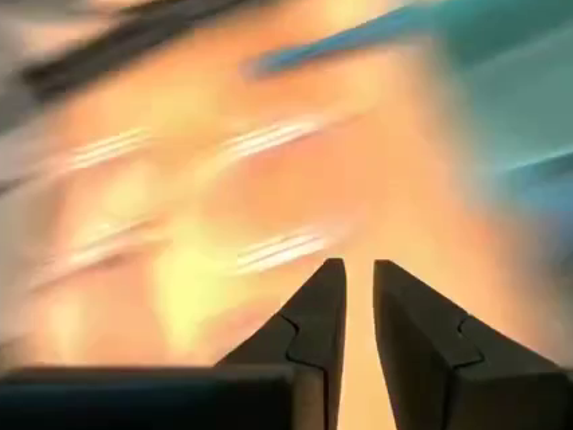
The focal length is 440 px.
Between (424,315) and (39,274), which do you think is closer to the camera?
(424,315)

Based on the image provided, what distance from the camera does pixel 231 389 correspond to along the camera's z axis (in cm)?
3.5

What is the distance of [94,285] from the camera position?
467 millimetres

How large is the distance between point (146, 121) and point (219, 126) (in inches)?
4.45

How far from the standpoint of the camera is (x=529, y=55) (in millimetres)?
353

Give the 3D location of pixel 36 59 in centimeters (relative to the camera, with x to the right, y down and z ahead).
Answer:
(-34.9, -21.8, 63.4)

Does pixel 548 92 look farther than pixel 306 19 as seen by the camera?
No

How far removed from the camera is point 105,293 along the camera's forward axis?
45.6cm

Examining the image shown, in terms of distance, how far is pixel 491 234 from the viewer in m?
0.313

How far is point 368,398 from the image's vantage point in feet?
1.006

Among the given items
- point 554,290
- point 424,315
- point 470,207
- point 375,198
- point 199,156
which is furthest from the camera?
point 199,156

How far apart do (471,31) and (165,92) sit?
1.195 feet

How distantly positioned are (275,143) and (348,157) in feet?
0.270

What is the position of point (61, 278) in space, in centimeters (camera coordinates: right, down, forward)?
(-24.2, 6.8, 49.3)

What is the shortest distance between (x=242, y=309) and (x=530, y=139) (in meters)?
0.274

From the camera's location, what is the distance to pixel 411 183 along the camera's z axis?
0.358 m

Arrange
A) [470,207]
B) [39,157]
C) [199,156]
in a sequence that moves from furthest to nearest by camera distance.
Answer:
1. [39,157]
2. [199,156]
3. [470,207]

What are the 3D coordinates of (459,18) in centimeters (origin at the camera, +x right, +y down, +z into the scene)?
(13.6, -15.5, 32.8)

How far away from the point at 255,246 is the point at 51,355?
238 mm

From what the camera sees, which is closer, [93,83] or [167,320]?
[167,320]

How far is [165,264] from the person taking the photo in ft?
1.432

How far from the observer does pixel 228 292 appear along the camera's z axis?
1.287 ft

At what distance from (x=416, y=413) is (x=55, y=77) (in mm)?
704
